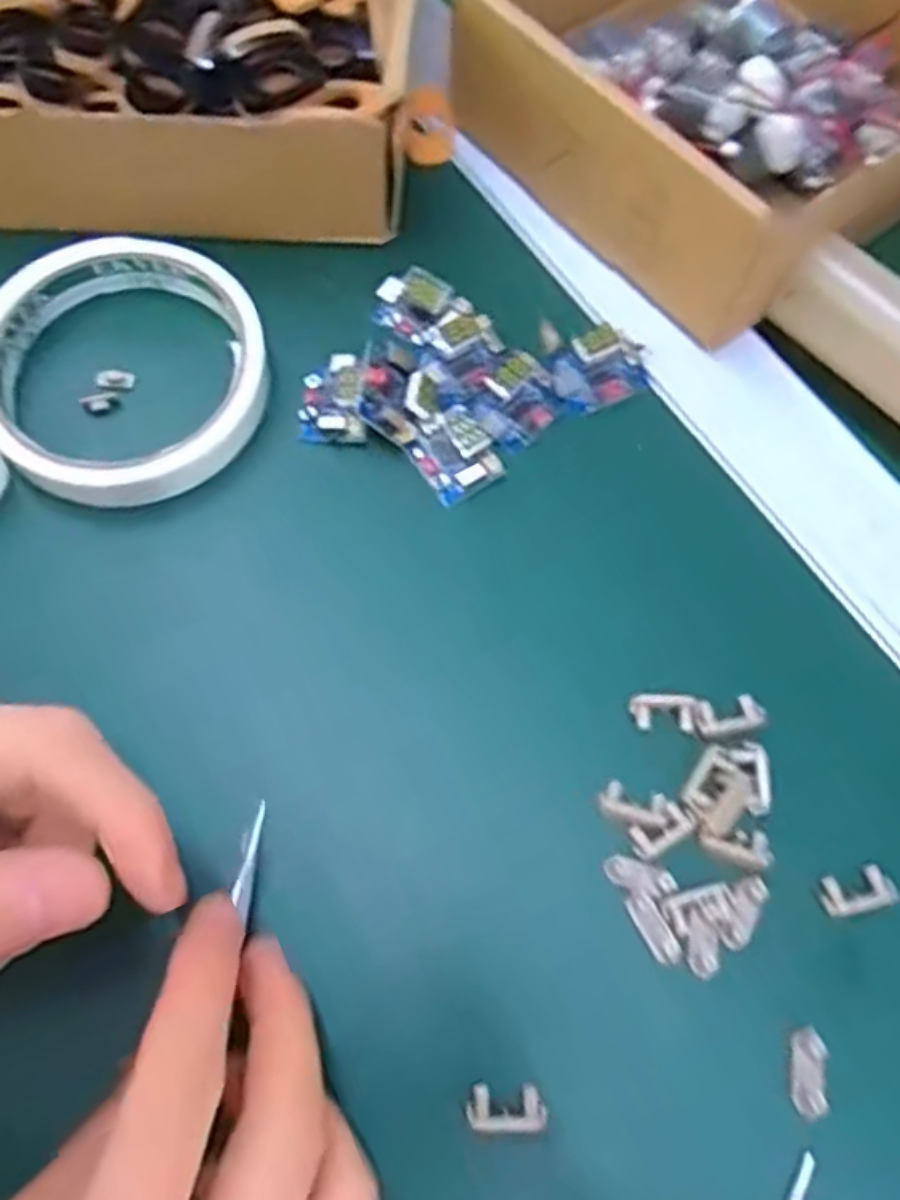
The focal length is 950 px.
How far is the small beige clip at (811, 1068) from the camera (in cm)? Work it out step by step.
Edge pixels: (808, 1025), (809, 1122)
True size ≈ 2.4 cm
Size in pixels = sqrt((809 - 808)^2 + (1122 - 1025)^2) = 97 px
Depth = focal length * true size / size in pixels = 950 * 2.4 / 97 = 23.5 cm
